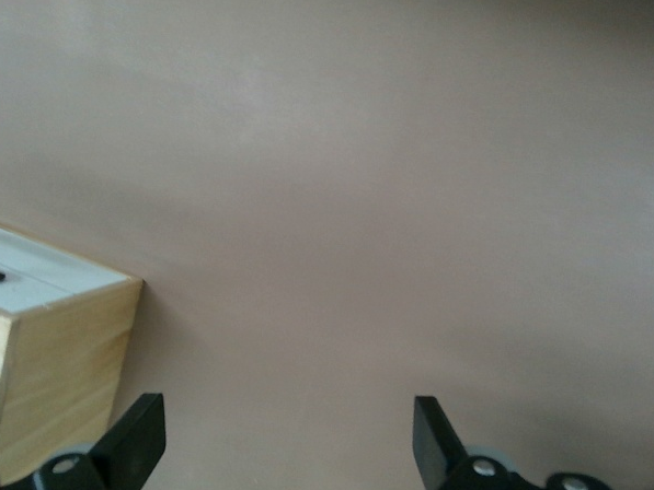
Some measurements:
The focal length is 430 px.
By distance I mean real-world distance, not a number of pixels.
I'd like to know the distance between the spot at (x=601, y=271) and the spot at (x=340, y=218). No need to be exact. 31 cm.
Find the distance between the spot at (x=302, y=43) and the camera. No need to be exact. 51 cm.
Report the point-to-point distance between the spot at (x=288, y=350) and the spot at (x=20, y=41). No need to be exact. 55 cm.
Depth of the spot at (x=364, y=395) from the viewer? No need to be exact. 54 cm.
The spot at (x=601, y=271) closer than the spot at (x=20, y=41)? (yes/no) Yes.
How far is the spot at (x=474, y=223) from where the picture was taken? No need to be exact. 50 cm.
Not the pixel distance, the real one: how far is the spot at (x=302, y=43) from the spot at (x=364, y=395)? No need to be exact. 44 cm.
